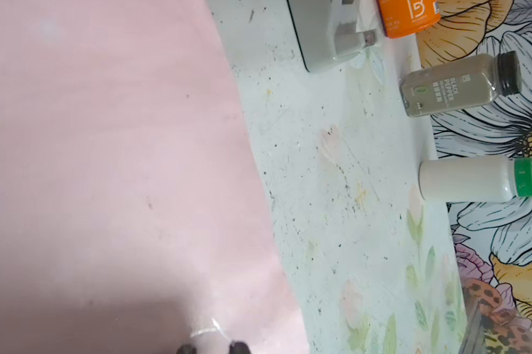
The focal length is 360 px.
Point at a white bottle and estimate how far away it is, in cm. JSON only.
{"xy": [498, 178], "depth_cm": 39.0}
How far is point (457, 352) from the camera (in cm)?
49.8
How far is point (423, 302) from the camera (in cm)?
42.4
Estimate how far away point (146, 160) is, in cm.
9.0
